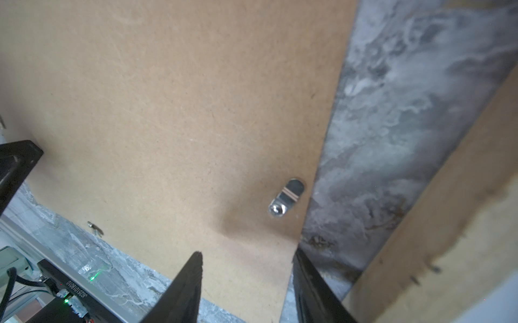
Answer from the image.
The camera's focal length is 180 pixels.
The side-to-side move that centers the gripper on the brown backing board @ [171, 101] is 3.3 cm to the left.
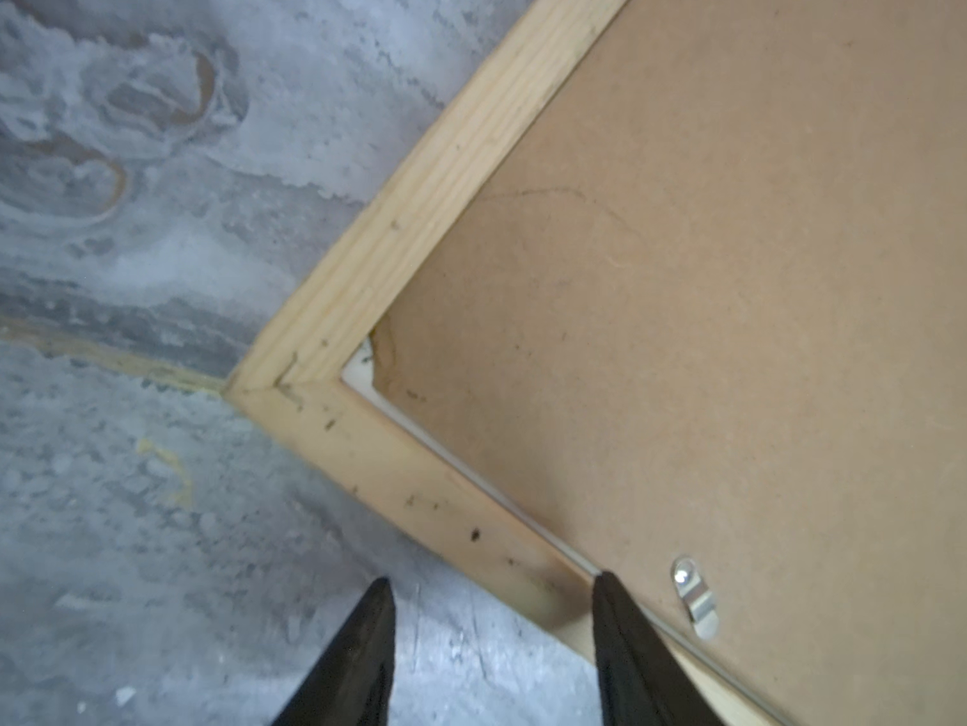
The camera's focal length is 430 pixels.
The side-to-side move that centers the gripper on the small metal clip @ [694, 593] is 5.9 cm to the right.
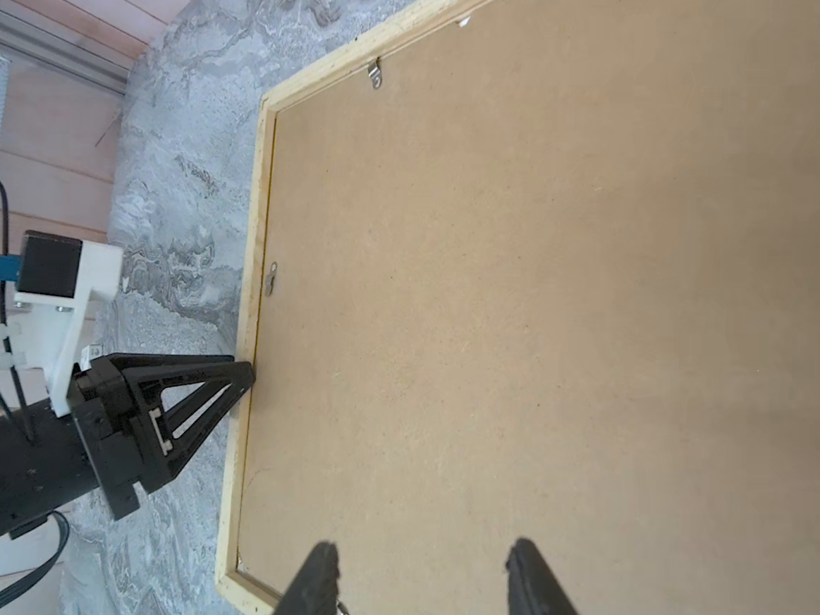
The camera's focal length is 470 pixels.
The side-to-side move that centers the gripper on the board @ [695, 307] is 10.0 cm to the right.
